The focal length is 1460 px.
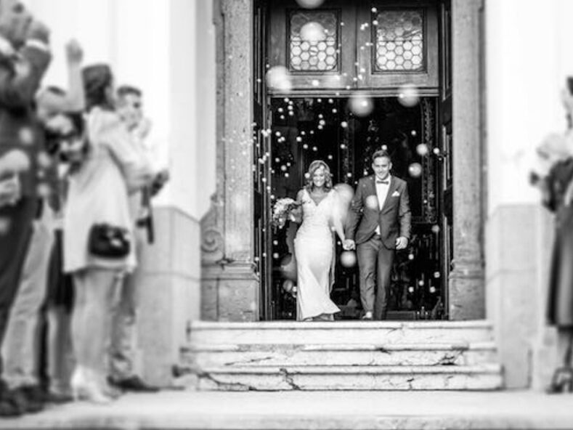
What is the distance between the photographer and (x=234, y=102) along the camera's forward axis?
9056 millimetres

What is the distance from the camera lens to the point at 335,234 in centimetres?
1380

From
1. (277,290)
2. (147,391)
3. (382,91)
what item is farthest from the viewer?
(277,290)

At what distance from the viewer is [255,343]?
7.59 meters

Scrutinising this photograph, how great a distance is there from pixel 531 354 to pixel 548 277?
0.40m

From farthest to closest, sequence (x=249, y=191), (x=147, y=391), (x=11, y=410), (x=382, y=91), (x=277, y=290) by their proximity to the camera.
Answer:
(x=277, y=290), (x=382, y=91), (x=249, y=191), (x=147, y=391), (x=11, y=410)

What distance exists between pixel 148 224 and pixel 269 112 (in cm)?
419

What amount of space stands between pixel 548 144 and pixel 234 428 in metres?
1.62

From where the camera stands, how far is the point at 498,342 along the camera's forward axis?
674 cm

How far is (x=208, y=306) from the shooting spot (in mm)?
8734

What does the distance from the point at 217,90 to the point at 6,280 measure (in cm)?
396

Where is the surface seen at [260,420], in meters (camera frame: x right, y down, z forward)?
(-0.10, 0.79, 5.63)

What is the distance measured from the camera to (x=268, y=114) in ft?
33.4

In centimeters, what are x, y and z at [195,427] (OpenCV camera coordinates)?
(-34, 80, 553)

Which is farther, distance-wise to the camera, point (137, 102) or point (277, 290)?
point (277, 290)

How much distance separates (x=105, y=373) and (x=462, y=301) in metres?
3.35

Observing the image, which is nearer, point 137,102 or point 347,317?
point 137,102

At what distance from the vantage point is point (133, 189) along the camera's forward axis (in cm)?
602

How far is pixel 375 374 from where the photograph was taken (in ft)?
24.0

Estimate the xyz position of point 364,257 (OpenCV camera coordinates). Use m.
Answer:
(0.55, 0.30, 10.34)

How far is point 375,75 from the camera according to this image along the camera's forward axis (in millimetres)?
10466

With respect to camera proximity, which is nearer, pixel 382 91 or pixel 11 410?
pixel 11 410

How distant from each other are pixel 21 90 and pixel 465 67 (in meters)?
4.05
